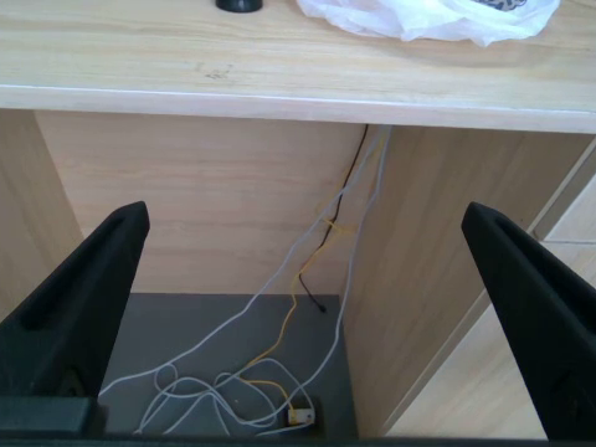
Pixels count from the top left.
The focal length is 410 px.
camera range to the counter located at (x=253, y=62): 329 mm.
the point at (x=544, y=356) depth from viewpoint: 94 mm.
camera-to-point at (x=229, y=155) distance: 877 mm.
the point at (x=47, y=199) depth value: 832 mm.
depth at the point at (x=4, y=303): 688 mm.
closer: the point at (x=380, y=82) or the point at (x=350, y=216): The point at (x=380, y=82).
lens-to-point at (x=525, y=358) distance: 102 mm.
